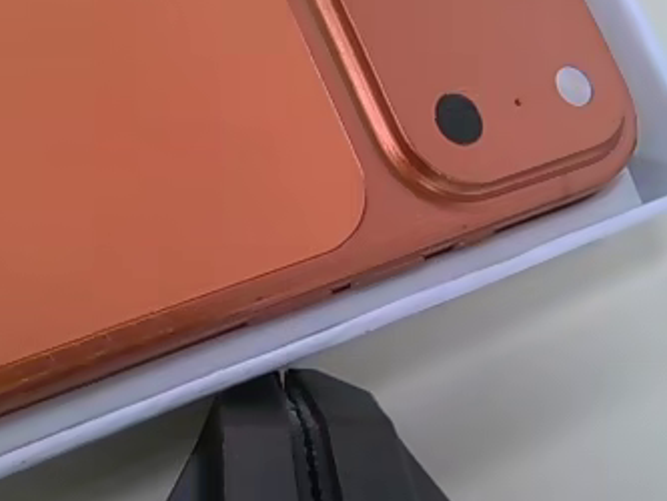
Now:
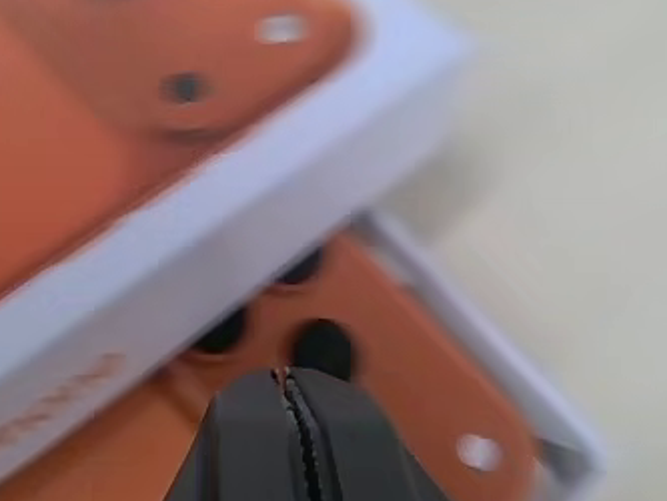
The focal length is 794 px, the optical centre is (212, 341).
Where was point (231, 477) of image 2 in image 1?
on the gripper
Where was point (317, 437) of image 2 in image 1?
on the gripper
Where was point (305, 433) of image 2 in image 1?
on the gripper
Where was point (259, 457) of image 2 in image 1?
on the gripper
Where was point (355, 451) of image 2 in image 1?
on the gripper
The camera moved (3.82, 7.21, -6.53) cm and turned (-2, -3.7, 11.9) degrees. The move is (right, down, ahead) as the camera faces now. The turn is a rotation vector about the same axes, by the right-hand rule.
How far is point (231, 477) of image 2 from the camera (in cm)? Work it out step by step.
Same point in image 1: it moves with the camera, so can't triangulate
Depth by eye ≈ 6.9 cm
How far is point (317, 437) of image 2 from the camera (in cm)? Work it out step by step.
Same point in image 1: it moves with the camera, so can't triangulate
Depth by eye ≈ 7.5 cm
